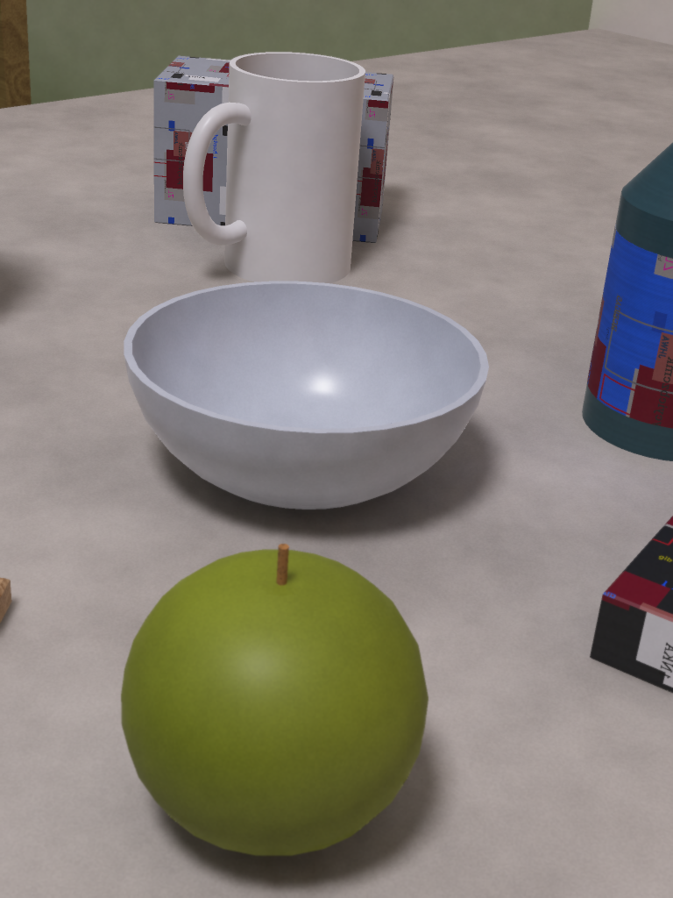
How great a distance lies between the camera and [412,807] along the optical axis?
335 mm

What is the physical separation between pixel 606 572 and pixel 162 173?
394 mm

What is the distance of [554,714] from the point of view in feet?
1.22

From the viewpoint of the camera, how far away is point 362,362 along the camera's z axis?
52.4 centimetres

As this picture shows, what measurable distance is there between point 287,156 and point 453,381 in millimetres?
192

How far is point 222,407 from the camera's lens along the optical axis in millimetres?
509

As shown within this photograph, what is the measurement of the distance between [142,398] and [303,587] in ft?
0.53

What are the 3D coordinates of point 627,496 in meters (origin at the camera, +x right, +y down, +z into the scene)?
(0.113, 0.019, 0.489)

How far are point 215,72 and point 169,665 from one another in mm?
506

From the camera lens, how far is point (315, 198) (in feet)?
2.10

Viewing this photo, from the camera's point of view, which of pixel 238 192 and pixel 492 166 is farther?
pixel 492 166

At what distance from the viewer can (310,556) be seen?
12.45 inches

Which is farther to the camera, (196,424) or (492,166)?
(492,166)

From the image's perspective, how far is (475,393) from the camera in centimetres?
44.2

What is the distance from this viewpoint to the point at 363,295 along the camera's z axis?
52.1 cm

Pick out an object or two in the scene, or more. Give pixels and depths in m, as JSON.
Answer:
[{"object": "bowl", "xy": [304, 383], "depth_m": 0.525}]

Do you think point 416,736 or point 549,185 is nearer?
point 416,736

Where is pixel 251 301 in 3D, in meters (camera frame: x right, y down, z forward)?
(-0.035, -0.061, 0.520)
